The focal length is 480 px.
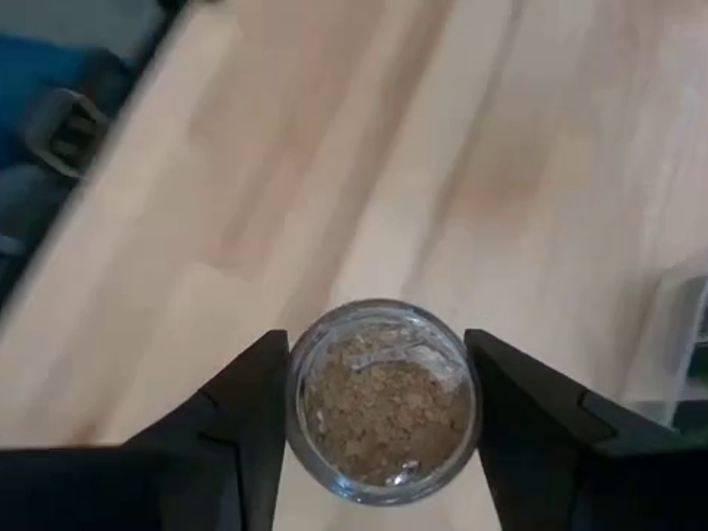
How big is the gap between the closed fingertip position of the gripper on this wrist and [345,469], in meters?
0.031

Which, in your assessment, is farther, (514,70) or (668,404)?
(514,70)

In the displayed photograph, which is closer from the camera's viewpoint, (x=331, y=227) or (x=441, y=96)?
(x=331, y=227)

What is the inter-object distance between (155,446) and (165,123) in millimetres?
307

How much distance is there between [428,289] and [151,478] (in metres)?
0.254

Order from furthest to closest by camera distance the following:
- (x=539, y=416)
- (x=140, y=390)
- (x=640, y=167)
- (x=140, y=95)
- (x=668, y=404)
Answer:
(x=140, y=95)
(x=640, y=167)
(x=140, y=390)
(x=668, y=404)
(x=539, y=416)

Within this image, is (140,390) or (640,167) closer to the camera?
(140,390)

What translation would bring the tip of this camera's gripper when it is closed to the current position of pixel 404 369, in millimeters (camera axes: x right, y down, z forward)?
(4, 0, -21)

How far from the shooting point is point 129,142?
31.5 centimetres

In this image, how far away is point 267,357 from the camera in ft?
0.288

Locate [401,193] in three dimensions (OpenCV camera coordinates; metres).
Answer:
(0.030, -0.045, 0.302)

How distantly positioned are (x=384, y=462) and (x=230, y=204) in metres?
0.244

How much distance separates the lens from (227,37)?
33.7 centimetres

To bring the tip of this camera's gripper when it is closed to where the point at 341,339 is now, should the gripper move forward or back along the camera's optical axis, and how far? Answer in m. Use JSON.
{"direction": "back", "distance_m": 0.018}

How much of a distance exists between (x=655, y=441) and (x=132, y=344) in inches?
10.90

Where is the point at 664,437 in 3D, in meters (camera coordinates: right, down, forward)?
(0.041, 0.023, 0.064)

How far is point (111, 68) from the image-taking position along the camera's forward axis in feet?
1.036

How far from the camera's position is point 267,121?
318mm

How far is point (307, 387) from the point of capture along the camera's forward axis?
0.292 ft

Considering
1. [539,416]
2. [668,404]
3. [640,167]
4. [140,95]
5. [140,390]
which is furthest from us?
[140,95]

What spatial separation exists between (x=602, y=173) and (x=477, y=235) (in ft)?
0.296

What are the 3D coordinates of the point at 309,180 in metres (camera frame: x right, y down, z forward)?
(-0.029, -0.054, 0.305)

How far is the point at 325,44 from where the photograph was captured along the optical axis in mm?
334

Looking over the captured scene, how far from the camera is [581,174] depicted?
0.303 m

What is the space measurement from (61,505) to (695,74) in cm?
40.5

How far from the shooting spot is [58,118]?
0.891 feet

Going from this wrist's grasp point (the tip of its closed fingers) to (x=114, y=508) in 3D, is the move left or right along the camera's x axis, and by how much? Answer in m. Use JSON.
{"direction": "left", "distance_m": 0.024}
